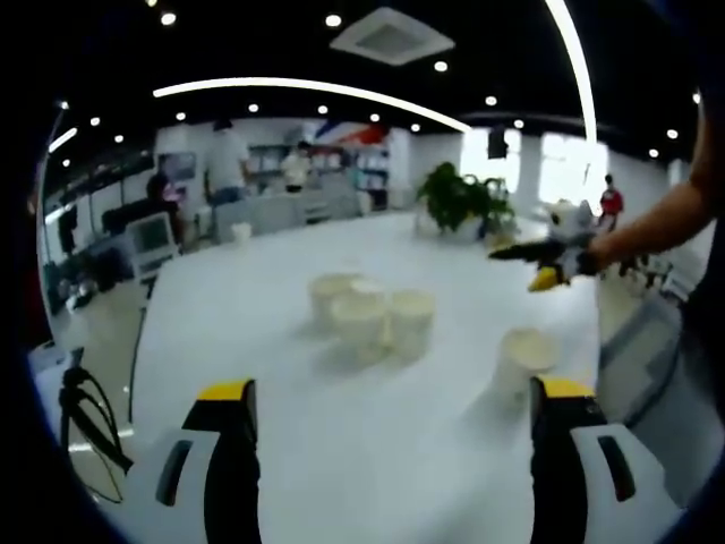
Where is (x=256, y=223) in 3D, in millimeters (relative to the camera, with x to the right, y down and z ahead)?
(-590, -247, 969)

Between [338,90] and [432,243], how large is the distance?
11.934 ft

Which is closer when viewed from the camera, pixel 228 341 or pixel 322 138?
pixel 228 341

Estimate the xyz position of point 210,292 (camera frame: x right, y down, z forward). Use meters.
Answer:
(-0.436, 0.037, 0.481)

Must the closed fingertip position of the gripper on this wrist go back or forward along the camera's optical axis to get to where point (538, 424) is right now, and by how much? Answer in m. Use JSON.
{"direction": "back", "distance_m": 0.058}

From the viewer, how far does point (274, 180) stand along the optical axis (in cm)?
429.0

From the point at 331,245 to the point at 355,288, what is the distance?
1.701 feet

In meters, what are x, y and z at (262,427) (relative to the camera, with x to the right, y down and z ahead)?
(-0.140, 0.170, 0.208)

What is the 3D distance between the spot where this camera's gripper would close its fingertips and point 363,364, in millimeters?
210

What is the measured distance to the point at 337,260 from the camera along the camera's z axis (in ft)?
2.286

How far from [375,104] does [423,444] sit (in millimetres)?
6545

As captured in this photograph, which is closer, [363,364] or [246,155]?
[363,364]

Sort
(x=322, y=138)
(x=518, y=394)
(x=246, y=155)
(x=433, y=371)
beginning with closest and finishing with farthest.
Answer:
(x=518, y=394) → (x=433, y=371) → (x=246, y=155) → (x=322, y=138)

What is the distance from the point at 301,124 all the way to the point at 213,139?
334.2 cm

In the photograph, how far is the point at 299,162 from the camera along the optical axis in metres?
3.490

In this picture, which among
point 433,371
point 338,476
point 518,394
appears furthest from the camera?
point 433,371

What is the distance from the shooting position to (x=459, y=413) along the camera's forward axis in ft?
0.799

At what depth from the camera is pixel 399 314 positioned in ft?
0.983

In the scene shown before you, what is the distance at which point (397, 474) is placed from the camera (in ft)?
0.575

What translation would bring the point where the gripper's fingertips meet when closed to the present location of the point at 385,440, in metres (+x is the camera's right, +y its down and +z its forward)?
(0.002, 0.121, 0.089)

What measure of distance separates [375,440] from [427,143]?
23.204 ft

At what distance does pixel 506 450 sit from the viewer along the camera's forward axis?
0.186 m

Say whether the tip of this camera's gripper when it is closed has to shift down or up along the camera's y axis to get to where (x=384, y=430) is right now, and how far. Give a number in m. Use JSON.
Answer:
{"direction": "down", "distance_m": 0.115}

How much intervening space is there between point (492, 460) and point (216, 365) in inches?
15.19

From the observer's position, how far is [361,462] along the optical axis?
186 mm

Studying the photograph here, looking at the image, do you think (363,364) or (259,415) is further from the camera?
(363,364)

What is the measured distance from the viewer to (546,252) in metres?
0.357
